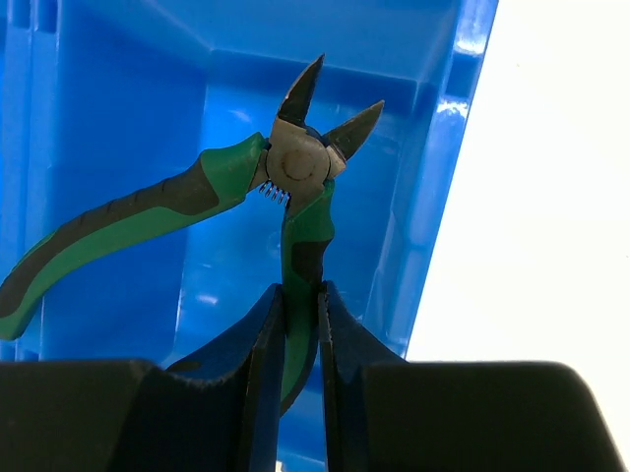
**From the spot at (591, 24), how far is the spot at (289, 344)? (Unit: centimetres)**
approx. 22.3 centimetres

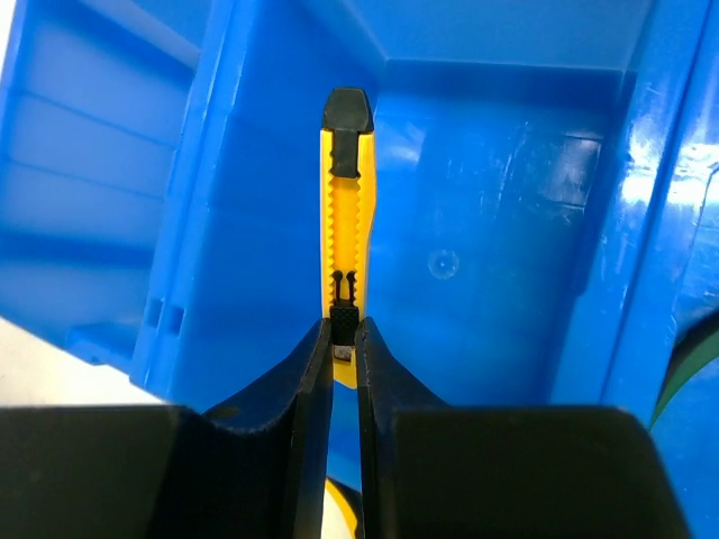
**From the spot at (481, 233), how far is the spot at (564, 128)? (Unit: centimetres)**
approx. 6.5 centimetres

